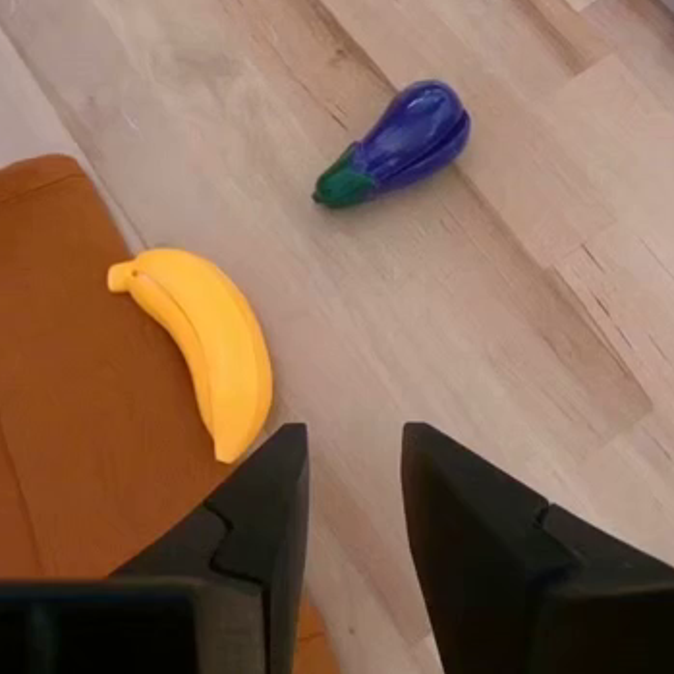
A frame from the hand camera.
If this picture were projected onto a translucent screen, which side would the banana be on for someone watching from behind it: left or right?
right
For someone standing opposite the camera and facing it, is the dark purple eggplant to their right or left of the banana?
left
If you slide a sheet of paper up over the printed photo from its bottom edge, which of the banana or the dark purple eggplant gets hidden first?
the banana
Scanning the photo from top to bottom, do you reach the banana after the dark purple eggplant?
yes
